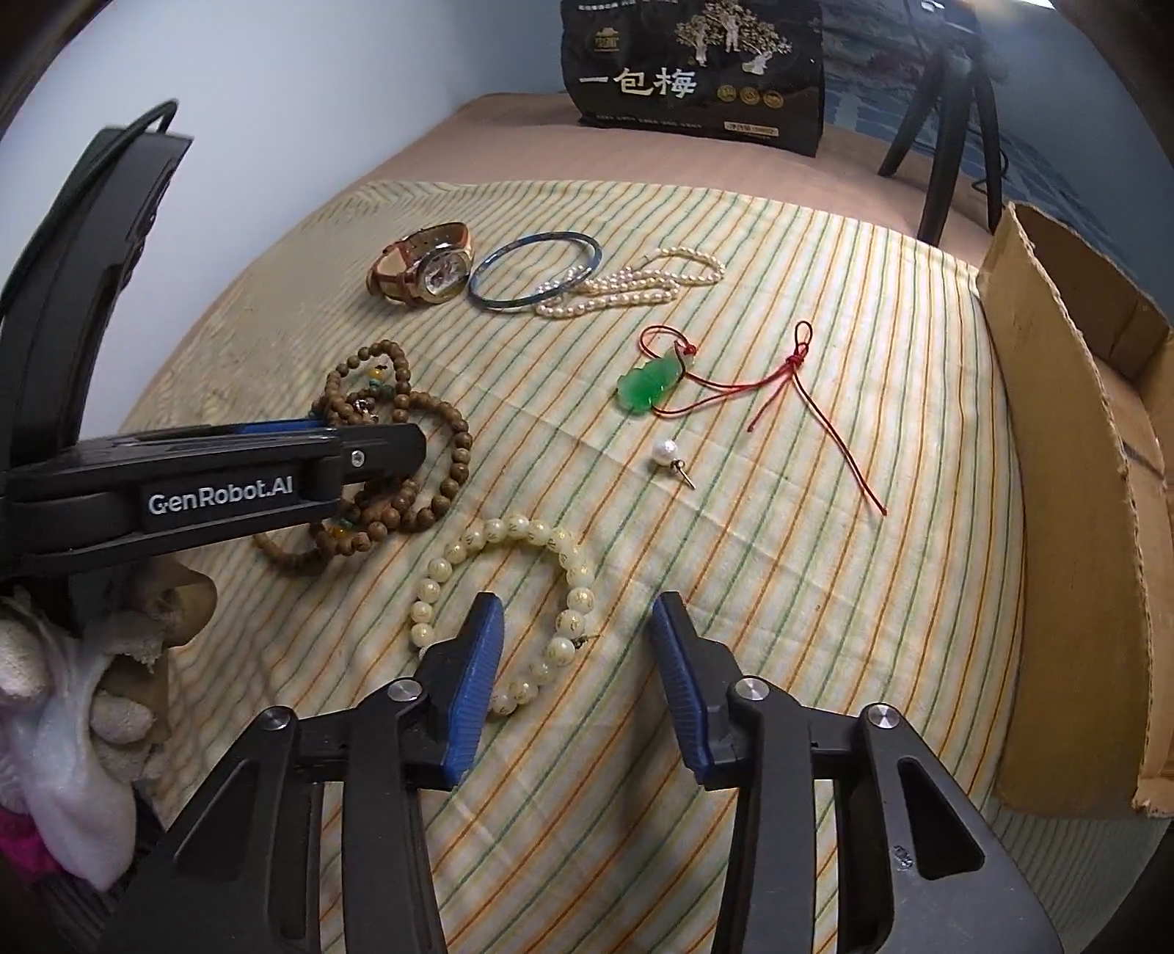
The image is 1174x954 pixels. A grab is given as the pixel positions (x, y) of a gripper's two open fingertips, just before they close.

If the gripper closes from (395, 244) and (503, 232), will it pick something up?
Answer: No

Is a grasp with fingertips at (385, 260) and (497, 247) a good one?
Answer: Yes

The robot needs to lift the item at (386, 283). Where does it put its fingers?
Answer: [[357, 305], [493, 238]]

